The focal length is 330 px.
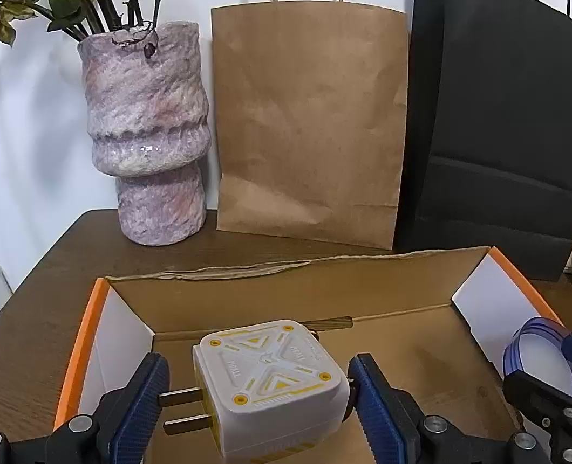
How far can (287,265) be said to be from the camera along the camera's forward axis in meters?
0.231

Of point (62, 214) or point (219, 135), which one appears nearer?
point (219, 135)

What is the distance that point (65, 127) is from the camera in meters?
0.384

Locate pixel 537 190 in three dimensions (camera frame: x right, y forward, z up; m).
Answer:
(0.277, 0.288, 0.055)

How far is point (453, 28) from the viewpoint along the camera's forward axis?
22.6cm

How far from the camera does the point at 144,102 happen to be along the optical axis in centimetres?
26.1

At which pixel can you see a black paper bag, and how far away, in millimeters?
(508, 134), 266 millimeters

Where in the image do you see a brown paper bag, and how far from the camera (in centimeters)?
(309, 118), 32.0 centimeters

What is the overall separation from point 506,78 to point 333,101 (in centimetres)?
17.8

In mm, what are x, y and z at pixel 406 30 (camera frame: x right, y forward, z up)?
(126, 280, 209)

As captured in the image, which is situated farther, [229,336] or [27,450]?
[229,336]

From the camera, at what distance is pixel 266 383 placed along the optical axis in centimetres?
9.2

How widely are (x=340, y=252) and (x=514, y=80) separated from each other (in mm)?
265

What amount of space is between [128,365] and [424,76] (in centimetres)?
35.0

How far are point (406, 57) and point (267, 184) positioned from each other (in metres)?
0.206

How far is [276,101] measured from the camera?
32.0cm

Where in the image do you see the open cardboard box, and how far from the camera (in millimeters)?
(82, 338), 154 millimeters

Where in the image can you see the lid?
(540, 361)

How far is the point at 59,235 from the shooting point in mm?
482

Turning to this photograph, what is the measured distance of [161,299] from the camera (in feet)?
0.732

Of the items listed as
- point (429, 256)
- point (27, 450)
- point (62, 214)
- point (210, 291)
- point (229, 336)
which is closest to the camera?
point (27, 450)
